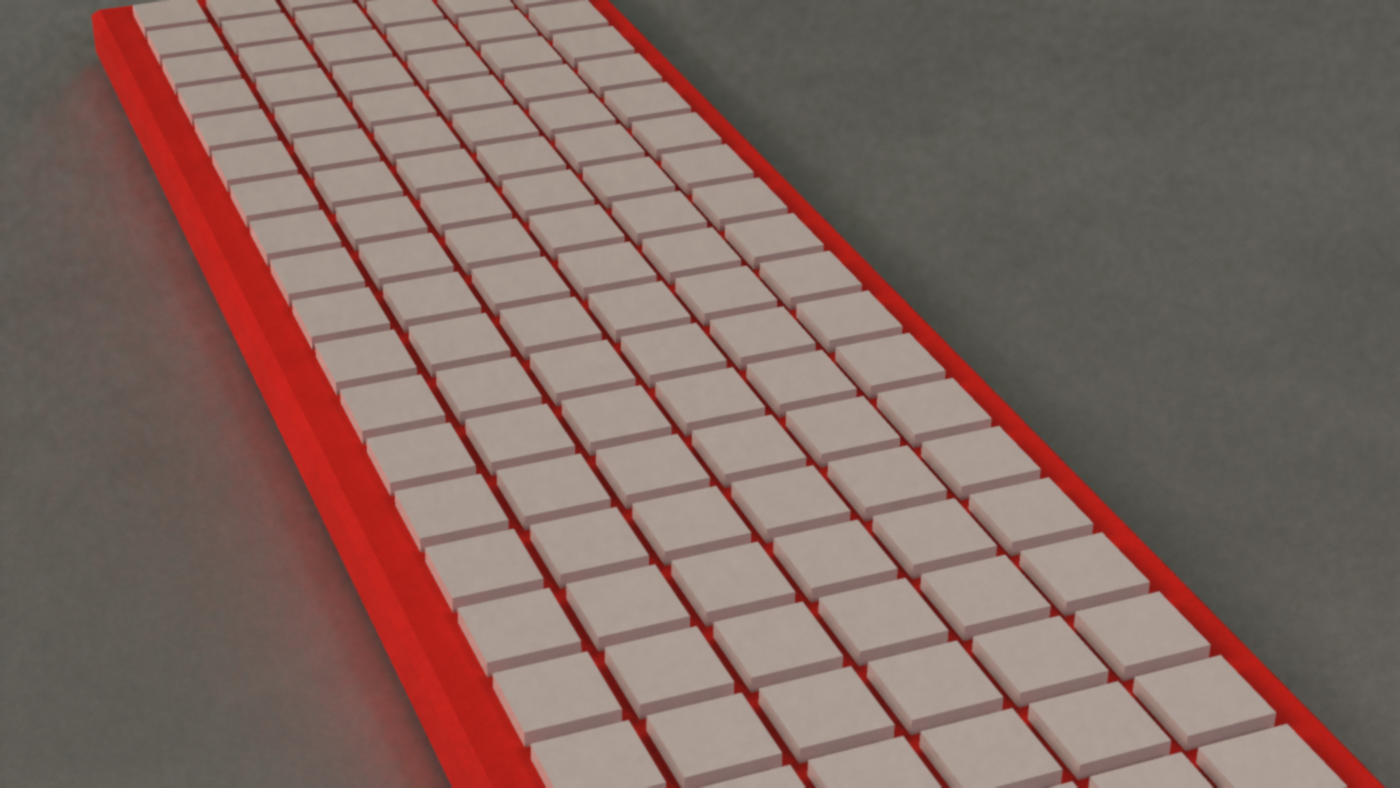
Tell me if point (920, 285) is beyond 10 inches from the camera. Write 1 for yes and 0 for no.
1
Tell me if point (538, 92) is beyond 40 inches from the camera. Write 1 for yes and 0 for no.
0
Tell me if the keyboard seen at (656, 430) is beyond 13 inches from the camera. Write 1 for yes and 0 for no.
1
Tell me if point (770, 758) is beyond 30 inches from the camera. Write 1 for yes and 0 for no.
0
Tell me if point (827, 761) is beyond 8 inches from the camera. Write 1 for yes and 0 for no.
1
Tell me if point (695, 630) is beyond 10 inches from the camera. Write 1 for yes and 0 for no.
1
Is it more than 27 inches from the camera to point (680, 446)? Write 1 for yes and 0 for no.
0
